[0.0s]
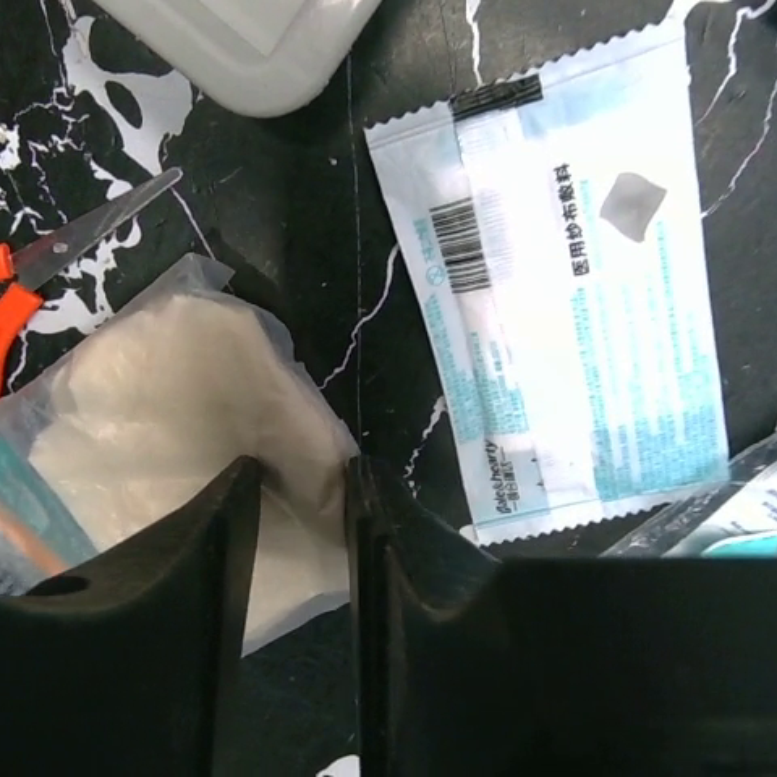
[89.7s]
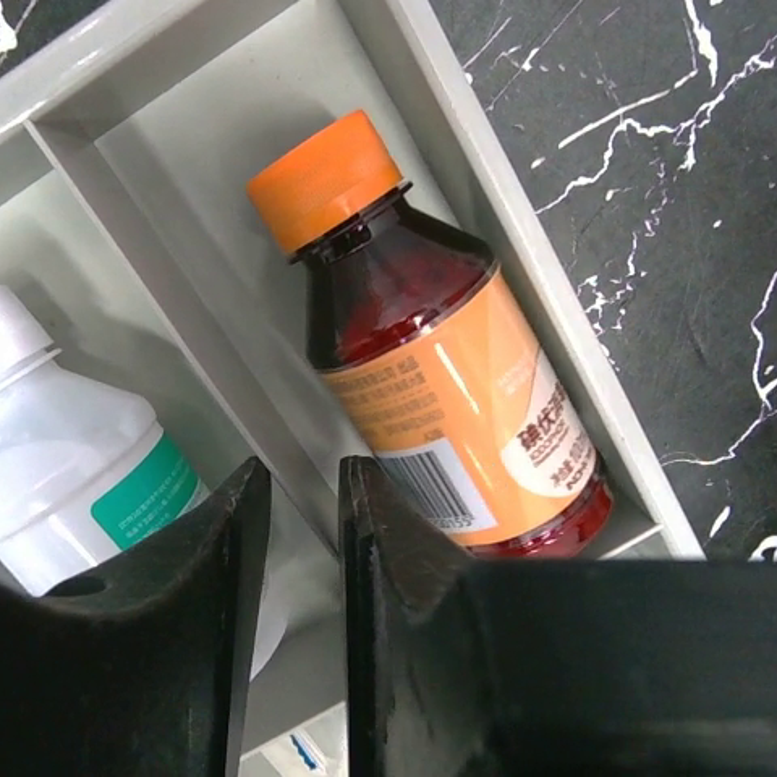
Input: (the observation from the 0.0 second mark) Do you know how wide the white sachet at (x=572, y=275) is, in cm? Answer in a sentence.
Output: From the image, the width of the white sachet at (x=572, y=275) is estimated at 5.7 centimetres.
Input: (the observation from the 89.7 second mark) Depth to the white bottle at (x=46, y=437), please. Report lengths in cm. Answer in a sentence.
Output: The white bottle at (x=46, y=437) sits 12.4 centimetres from the camera.
